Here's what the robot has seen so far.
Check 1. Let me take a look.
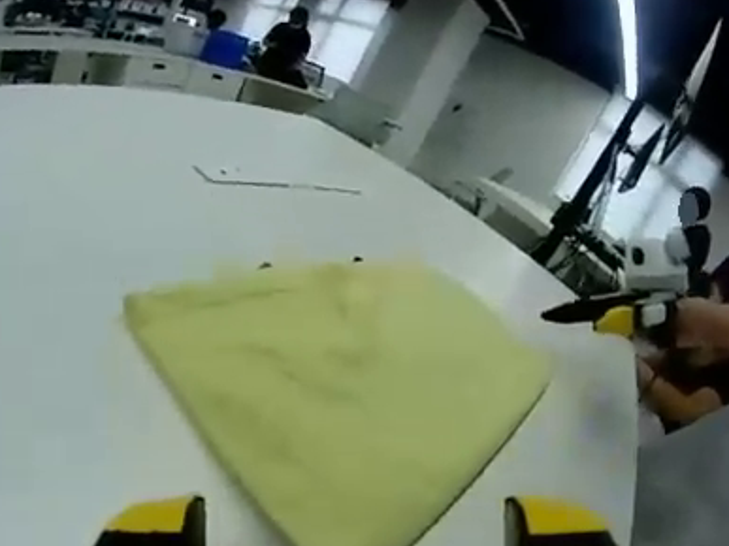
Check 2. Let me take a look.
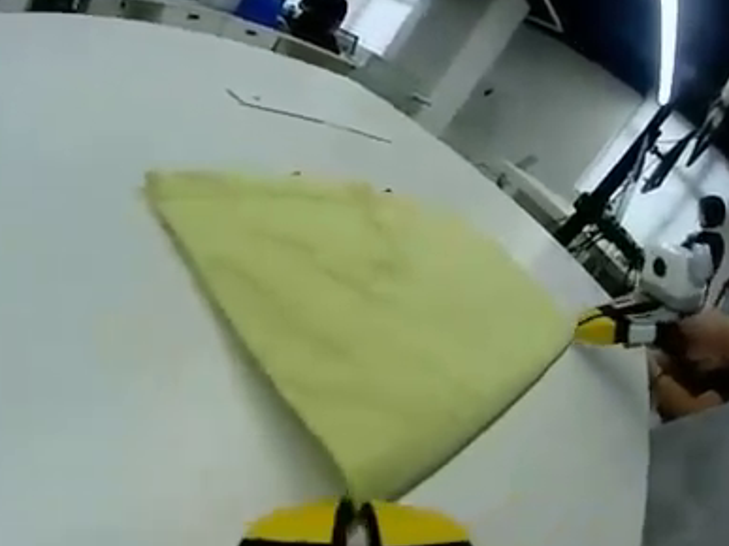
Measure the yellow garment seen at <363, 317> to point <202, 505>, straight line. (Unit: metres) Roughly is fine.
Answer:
Roughly 0.13 m
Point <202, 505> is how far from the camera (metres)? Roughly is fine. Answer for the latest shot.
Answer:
Roughly 0.10 m
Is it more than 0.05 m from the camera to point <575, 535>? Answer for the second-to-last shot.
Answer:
Yes
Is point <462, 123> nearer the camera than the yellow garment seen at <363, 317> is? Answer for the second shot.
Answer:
No
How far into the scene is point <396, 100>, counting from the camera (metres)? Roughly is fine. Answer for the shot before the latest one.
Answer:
Roughly 4.14 m
